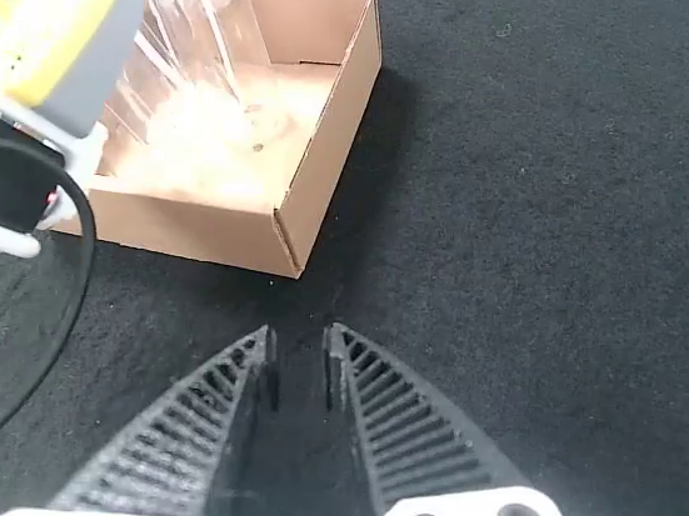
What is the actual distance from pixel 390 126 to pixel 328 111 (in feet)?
0.167

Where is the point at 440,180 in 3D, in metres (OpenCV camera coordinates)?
(0.046, -0.037, 0.274)

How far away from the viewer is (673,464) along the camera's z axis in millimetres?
200

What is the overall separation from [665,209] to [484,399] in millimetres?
116

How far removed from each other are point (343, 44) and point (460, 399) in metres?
0.204

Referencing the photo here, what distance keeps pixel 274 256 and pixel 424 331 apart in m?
0.072

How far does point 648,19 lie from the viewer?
0.308 meters

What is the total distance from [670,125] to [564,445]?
161 millimetres

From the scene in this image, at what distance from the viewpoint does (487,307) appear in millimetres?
238

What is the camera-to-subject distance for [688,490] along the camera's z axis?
0.196 metres

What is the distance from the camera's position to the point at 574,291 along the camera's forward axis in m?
0.236

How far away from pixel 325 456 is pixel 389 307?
0.217ft

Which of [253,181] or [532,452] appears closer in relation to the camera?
[532,452]

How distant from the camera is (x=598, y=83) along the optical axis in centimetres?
29.1

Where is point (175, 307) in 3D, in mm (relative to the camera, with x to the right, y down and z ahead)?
(-78, 23, 257)

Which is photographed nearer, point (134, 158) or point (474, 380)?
point (474, 380)

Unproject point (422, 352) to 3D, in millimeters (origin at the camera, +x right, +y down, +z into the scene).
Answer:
(31, 38, 231)

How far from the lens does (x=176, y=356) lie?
24.4 centimetres

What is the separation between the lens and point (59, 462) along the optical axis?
0.747 feet

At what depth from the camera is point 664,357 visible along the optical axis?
0.717 ft
